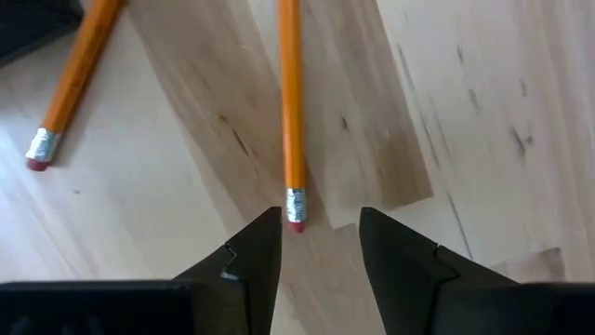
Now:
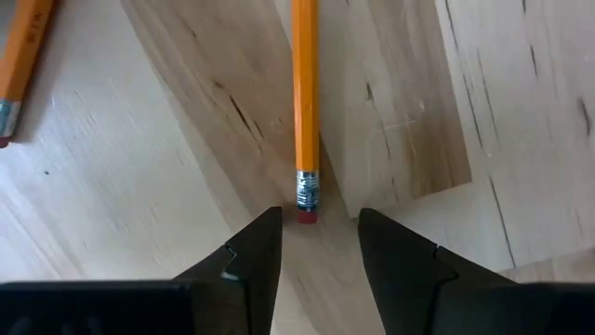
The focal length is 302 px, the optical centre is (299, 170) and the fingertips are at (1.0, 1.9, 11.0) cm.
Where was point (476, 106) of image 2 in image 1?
[431, 134]
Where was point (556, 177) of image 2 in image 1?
[501, 191]
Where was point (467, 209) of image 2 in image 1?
[431, 220]
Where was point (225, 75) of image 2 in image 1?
[228, 111]
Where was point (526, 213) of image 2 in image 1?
[481, 222]
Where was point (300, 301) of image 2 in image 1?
[292, 304]
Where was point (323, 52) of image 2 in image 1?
[306, 91]
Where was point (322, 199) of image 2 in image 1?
[309, 212]
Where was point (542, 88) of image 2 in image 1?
[482, 120]
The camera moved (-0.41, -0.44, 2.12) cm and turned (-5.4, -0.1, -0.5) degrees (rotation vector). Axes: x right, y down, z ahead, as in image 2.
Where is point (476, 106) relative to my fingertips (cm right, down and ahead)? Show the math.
In image 1: (431, 134)
Lens distortion: small
Without the rotation = (431, 134) rotated by (5.4, 0.1, 0.5) degrees = (434, 106)
Shift in x = 434 − 476 = -42 px
Pixels from centre = 434 − 299 = 135 px
Depth = (focal length × move right − pixels from centre × move ahead) / shift = (302 × (-0.41) − 135 × 2.12) / (-42) = (-123.82 − 286.2) / (-42) = -410.02 / (-42) = 9.8 cm
Right of the camera = (x − centre x) × depth / focal length = (476 − 299) × 9.8 / 302 = 5.7 cm
Down from the camera = (y − centre y) × depth / focal length = (106 − 170) × 9.8 / 302 = -2.1 cm
From the fingertips = (right, down, depth) − fingertips = (5.7, -2.1, 9.8) − (1.0, 1.9, 11.0) = (4.7, -4.0, -1.2) cm
Between the fingers? no
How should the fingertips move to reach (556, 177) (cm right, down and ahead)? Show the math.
In image 1: (501, 191)
Lens distortion: small
Without the rotation = (501, 191) rotated by (5.4, 0.1, 0.5) degrees = (501, 164)
Shift in x = 501 − 556 = -55 px
Pixels from centre = 501 − 299 = 202 px
Depth = (focal length × move right − pixels from centre × move ahead) / shift = (302 × (-0.41) − 202 × 2.12) / (-55) = (-123.82 − 428.24) / (-55) = -552.06 / (-55) = 10.0 cm
Right of the camera = (x − centre x) × depth / focal length = (556 − 299) × 10.0 / 302 = 8.5 cm
Down from the camera = (y − centre y) × depth / focal length = (177 − 170) × 10.0 / 302 = 0.2 cm
From the fingertips = (right, down, depth) − fingertips = (8.5, 0.2, 10.0) − (1.0, 1.9, 11.0) = (7.5, -1.7, -1.0) cm
Between the fingers? no
